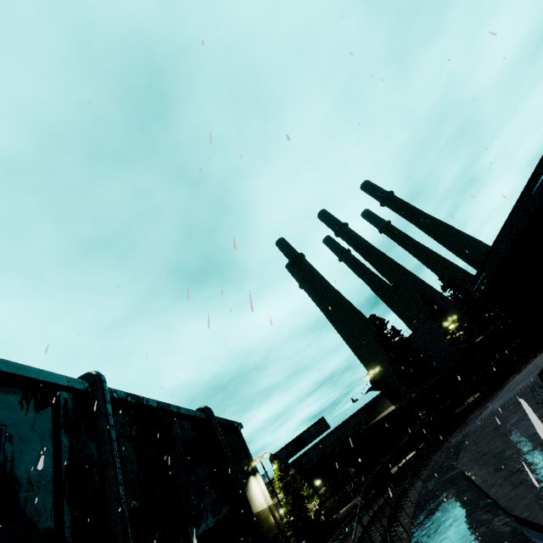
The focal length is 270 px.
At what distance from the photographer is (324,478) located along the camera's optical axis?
3762 cm

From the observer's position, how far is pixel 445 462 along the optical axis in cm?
1733

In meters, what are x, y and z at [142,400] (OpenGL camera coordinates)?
(-11.08, -11.08, -23.41)

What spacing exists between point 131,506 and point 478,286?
74.8 ft

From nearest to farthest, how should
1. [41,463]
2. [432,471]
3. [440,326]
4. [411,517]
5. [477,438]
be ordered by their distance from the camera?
[41,463] < [411,517] < [477,438] < [432,471] < [440,326]

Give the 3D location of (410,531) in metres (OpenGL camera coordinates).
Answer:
(5.43, -10.18, -10.62)

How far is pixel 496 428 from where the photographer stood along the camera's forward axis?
1484cm

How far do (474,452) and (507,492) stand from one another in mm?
7577

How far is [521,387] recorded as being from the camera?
67.6 ft

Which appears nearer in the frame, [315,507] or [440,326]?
[315,507]

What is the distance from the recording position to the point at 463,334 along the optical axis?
4425cm

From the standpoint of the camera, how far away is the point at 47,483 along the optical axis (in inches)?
544

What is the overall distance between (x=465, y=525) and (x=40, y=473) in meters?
18.6

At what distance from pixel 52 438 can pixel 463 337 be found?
51754mm

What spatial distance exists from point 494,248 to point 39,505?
2047cm

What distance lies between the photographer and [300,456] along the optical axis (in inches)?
1565

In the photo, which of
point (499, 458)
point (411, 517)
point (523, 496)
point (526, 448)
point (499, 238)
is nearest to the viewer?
point (499, 238)

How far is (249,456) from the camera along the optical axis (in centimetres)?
3859

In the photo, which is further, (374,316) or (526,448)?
(374,316)

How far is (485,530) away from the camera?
723 centimetres

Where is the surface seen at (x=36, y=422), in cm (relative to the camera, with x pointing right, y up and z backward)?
(-1313, -845, -1514)

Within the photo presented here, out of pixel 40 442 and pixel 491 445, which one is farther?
pixel 40 442

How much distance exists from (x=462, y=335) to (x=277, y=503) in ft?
124
